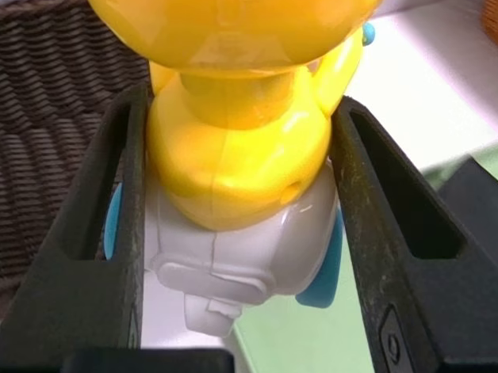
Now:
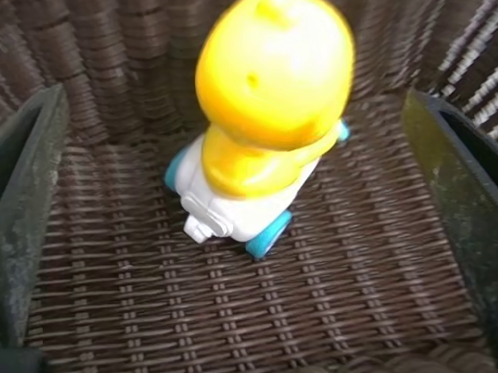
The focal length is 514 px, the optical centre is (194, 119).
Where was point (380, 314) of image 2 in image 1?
hidden
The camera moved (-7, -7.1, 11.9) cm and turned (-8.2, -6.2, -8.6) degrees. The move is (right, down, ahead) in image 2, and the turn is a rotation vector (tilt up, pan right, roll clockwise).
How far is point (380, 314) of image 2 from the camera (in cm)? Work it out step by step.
In image 1: hidden, so can't triangulate
Depth ≈ 23.2 cm
